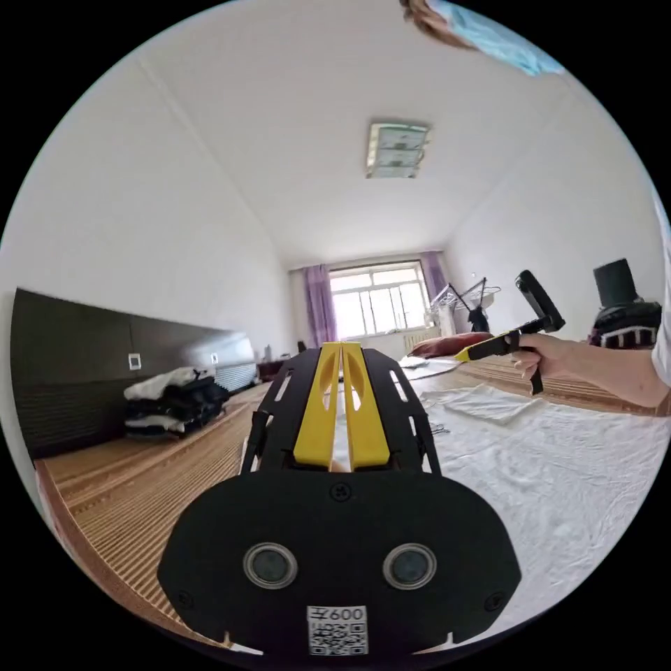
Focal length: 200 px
The surface at 433,272 appears at a camera distance of 17.1 feet.
The picture puts the surface at 222,300 at a depth of 6.6 feet.
In this image, the depth of the surface at 460,340 is roughly 5.4 feet.
The distance from the camera to the surface at 210,477 comes out to 1.1 feet.
Looking through the camera, the surface at 237,220 is about 7.8 feet away.
The surface at 214,291 appears at a camera distance of 6.1 feet.
